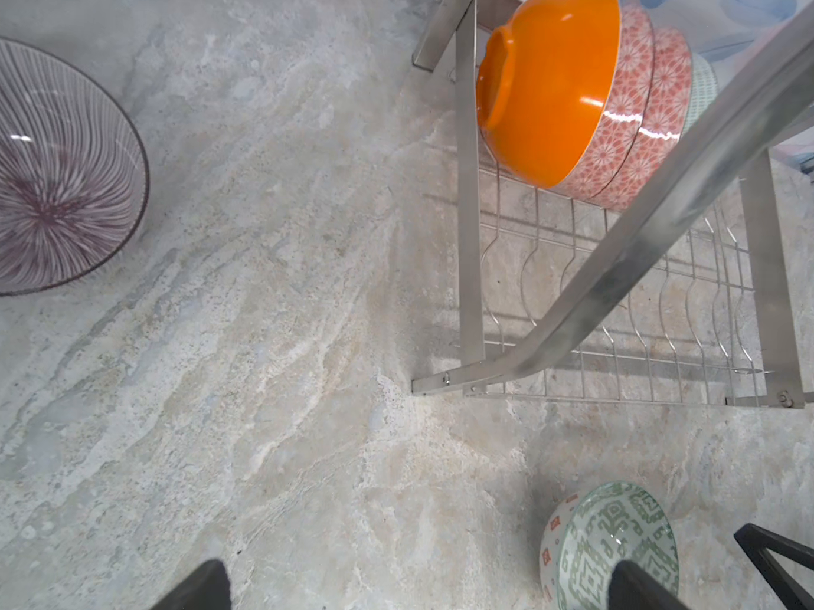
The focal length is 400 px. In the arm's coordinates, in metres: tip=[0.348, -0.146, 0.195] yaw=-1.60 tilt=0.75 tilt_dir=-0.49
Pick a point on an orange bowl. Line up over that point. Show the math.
Orange bowl: pixel (545, 77)
Where the gripper would land: (311, 489)
Error right in the image ≈ 0.108 m
Error up in the image ≈ 0.228 m
Image right, in the arm's axes = (cos(yaw), sin(yaw)) = (cos(-1.60), sin(-1.60)) = (-0.029, -1.000)
Image up, in the arm's axes = (-sin(yaw), cos(yaw)) = (1.000, -0.029)
Move = error right * image right + error up * image up = 0.108 * (-0.029, -1.000) + 0.228 * (1.000, -0.029) = (0.225, -0.115) m
Target = tip + move = (0.348, -0.146) + (0.225, -0.115) = (0.573, -0.261) m
Distance to move = sqrt(0.225^2 + (-0.115)^2) = 0.253 m
Lined up already (within 0.02 m)? 0.253 >= 0.02, so no
